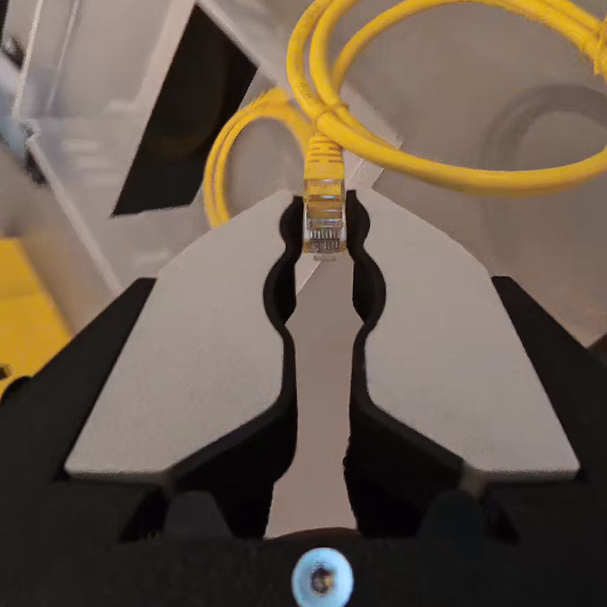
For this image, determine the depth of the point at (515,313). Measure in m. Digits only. 0.086
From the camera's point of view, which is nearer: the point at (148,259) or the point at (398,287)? point at (398,287)
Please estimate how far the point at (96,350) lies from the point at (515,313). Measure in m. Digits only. 0.069
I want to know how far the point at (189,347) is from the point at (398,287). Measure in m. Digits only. 0.038
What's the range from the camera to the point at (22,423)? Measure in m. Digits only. 0.073
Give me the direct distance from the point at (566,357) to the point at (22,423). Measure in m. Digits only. 0.080
